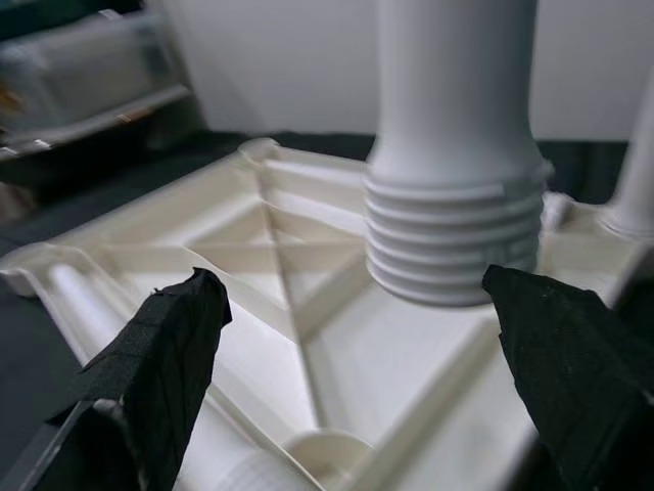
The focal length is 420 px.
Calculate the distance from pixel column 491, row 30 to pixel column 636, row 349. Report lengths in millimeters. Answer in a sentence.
The distance from pixel column 491, row 30 to pixel column 636, row 349 is 71 mm.
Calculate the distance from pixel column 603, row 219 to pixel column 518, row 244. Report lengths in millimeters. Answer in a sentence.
The distance from pixel column 603, row 219 to pixel column 518, row 244 is 222 mm.
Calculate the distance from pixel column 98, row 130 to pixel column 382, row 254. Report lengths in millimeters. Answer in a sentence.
The distance from pixel column 98, row 130 to pixel column 382, row 254 is 726 mm.
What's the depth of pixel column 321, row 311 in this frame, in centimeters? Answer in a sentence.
Seen from the camera, pixel column 321, row 311 lies at a depth of 29.0 cm.
